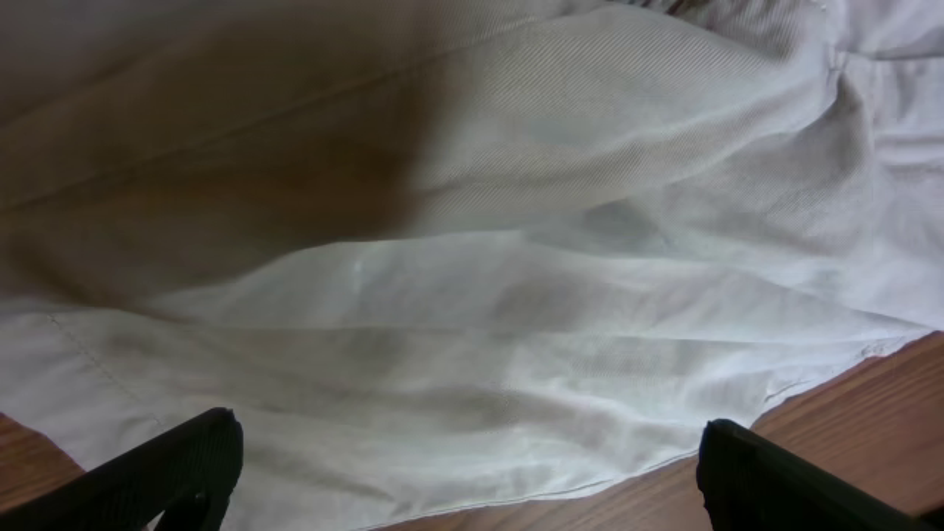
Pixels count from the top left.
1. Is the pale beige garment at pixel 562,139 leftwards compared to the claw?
no
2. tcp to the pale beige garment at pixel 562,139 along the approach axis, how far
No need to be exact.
approximately 8 centimeters
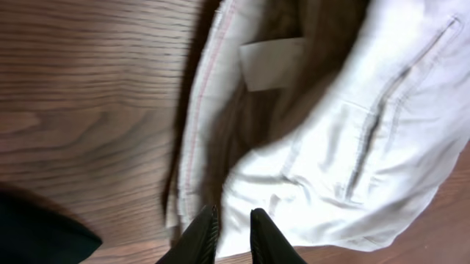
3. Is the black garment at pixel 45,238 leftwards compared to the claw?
yes
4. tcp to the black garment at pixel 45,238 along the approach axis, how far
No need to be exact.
approximately 5 centimeters
